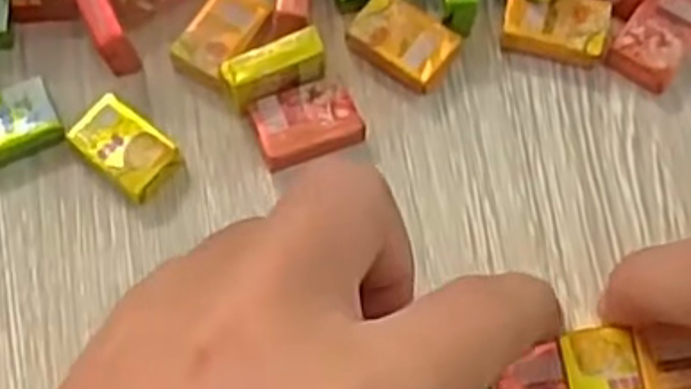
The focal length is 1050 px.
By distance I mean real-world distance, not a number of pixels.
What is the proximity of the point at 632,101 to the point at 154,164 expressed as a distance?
0.121 meters

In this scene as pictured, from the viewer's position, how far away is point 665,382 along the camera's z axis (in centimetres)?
23.4

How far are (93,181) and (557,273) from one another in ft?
0.381

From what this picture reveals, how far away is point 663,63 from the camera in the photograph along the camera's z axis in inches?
10.43

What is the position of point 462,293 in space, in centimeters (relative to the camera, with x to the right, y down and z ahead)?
(2.3, 1.9, 20.5)

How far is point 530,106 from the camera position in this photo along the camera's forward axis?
0.270 m

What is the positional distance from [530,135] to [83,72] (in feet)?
0.385

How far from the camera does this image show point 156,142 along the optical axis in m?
0.257

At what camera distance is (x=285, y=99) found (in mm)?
262

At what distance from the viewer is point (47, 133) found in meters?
0.261

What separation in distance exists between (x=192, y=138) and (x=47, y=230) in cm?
4.3

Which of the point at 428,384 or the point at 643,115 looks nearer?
the point at 428,384

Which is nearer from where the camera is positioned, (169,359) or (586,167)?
(169,359)

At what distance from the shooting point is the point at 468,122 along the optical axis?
26.8cm

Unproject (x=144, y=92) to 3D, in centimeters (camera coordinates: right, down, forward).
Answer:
(-5.3, -2.7, 27.2)

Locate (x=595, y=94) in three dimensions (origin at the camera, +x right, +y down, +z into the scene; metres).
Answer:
(0.064, -0.026, 0.271)

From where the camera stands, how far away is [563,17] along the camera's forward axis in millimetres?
270

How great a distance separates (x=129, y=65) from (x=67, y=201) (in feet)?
0.129

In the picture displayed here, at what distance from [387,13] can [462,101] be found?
3.0cm

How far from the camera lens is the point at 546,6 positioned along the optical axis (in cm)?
27.0
